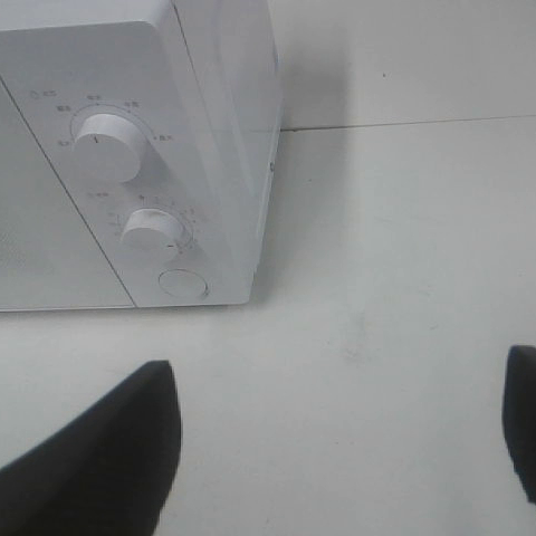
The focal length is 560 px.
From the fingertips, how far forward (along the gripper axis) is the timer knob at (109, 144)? 216 mm.
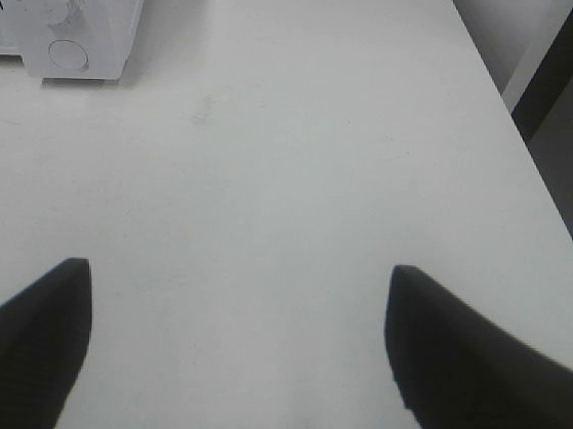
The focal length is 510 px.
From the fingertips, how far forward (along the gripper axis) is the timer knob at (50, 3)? 359 mm.
